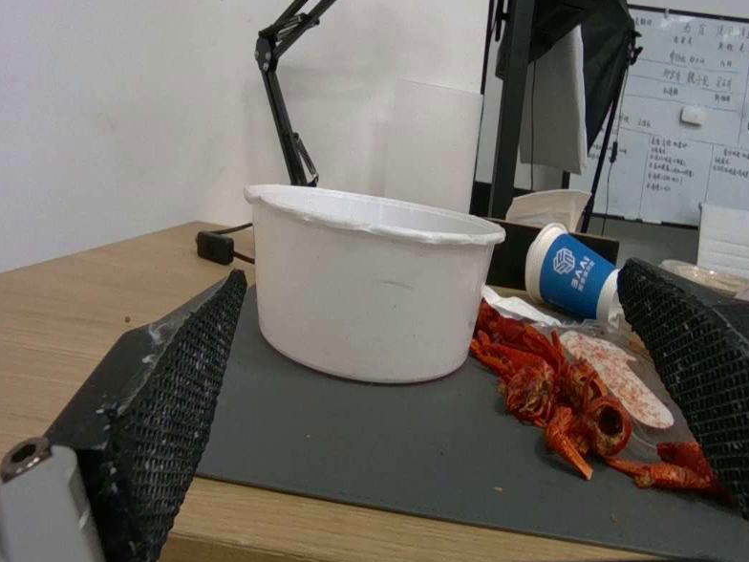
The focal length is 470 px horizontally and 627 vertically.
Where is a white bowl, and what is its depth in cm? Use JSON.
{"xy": [368, 281], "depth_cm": 30.7}
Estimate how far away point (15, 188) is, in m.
0.852
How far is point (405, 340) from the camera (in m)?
0.327
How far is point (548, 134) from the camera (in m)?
1.618
